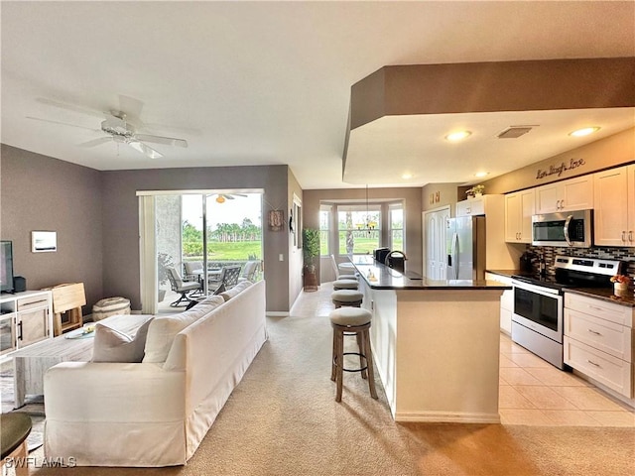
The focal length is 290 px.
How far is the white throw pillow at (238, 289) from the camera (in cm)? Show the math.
Opposite edges: (223, 298), (250, 281)
Real span ≈ 35.2 cm
Span in the image = √((250 − 223)² + (298 − 281)²) = 32 px
Distance = focal length × real span ÷ span in the image = 290 × 35.2 ÷ 32 = 319.0 cm
